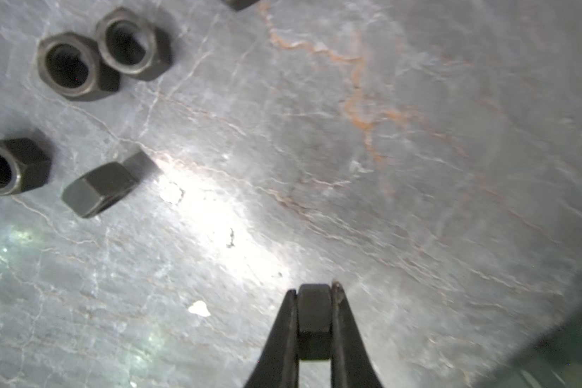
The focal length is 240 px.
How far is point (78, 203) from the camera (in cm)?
8.9
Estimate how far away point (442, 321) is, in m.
0.139
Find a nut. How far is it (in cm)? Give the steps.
Location: (72, 69)
Endpoints: (50, 86), (98, 51)
Size in pixels = √((98 - 50)² + (86 - 51)²) = 59 px
Physical size ≈ 2.2 cm
Depth = focal length × physical size / size in pixels = 240 × 2.2 / 59 = 8.9 cm
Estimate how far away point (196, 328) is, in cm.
12.7
